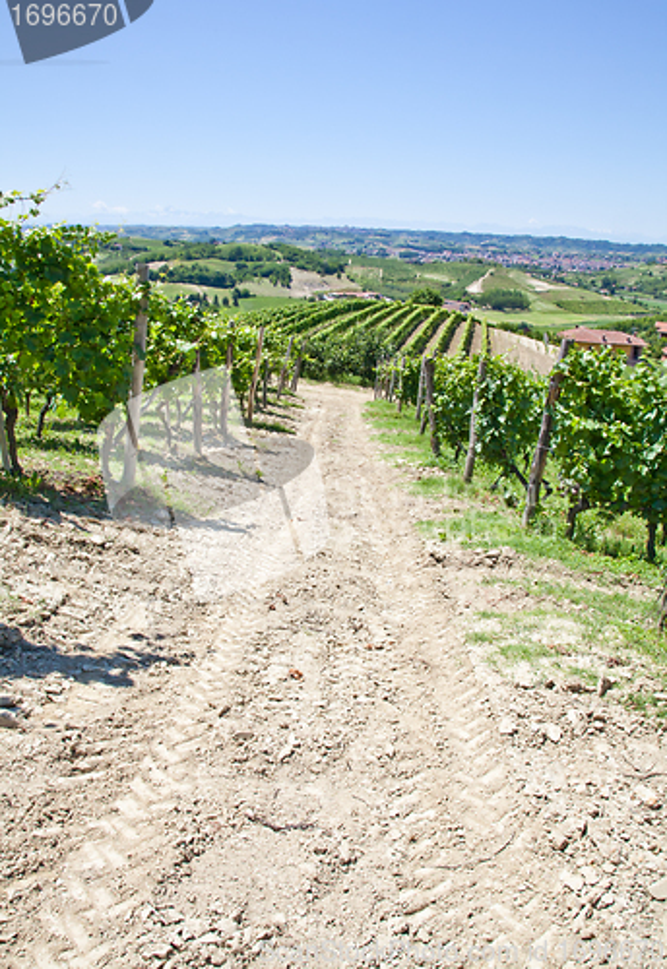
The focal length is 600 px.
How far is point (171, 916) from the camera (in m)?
2.55
